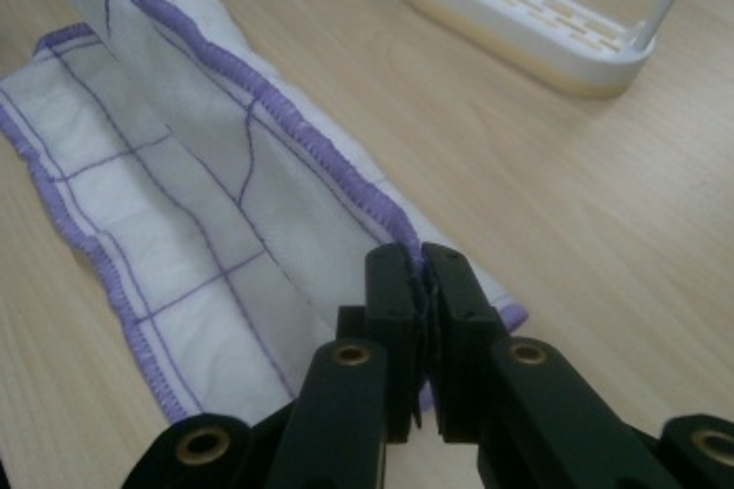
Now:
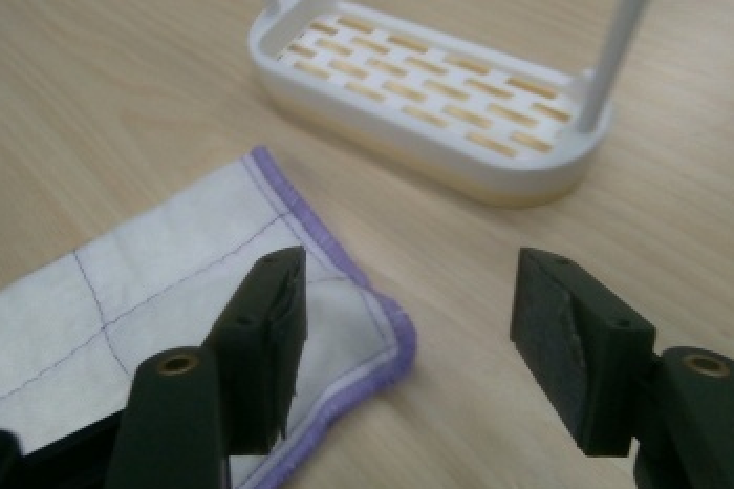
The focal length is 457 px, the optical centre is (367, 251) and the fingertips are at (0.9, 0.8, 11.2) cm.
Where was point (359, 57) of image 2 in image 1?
out of view
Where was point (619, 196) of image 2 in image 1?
[647, 106]
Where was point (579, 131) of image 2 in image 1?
[634, 49]
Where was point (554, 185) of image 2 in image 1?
[612, 80]
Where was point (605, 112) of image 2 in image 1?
[651, 42]
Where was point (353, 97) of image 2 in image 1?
out of view
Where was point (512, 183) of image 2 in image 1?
[586, 71]
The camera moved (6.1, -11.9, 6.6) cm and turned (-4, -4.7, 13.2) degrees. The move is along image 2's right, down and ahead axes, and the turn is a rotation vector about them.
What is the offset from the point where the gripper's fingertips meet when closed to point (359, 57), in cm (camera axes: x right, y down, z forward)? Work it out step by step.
Match in image 1: out of view, so can't triangulate
Depth by eye ≈ 21.6 cm
Right of the camera = (x - centre x) * depth / focal length = (359 - 367) * 21.6 / 457 = -0.4 cm
Down from the camera = (y - centre y) * depth / focal length = (57 - 251) * 21.6 / 457 = -9.2 cm
Offset = (right, down, depth) - fingertips = (-0.4, -9.2, 21.6) - (0.9, 0.8, 11.2) = (-1.3, -10.0, 10.4) cm
Would closing now pinch that exact spot? no
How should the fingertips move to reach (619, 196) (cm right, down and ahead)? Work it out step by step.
Match in image 1: (647, 106)
Lens distortion: small
Corrected for the turn = (647, 106) rotated by (4, 4.7, -13.2) degrees = (662, -9)
Disparity in y = -9 - 196 = -205 px
Pixels from centre = -9 - 251 = -260 px
Depth = (focal length * move down - pixels from centre * move ahead) / disparity = (457 * (-11.9) - (-260) * 6.6) / (-205) = (-5438.3 - (-1716)) / (-205) = -3722.3 / (-205) = 18.2 cm
Right of the camera = (x - centre x) * depth / focal length = (619 - 367) * 18.2 / 457 = 10.0 cm
Down from the camera = (y - centre y) * depth / focal length = (196 - 251) * 18.2 / 457 = -2.2 cm
Offset = (right, down, depth) - fingertips = (10.0, -2.2, 18.2) - (0.9, 0.8, 11.2) = (9.1, -3.0, 7.0) cm
Would closing now pinch that exact spot? no
